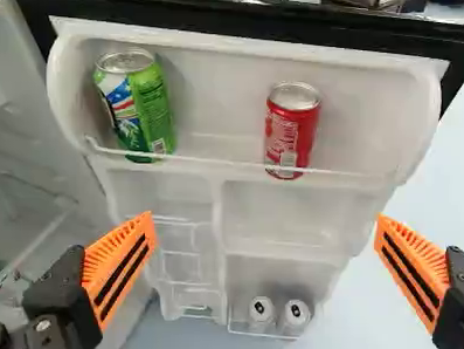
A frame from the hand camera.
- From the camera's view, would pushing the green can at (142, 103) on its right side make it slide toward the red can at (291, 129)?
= no
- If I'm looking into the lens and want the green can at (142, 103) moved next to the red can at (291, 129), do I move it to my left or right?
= left
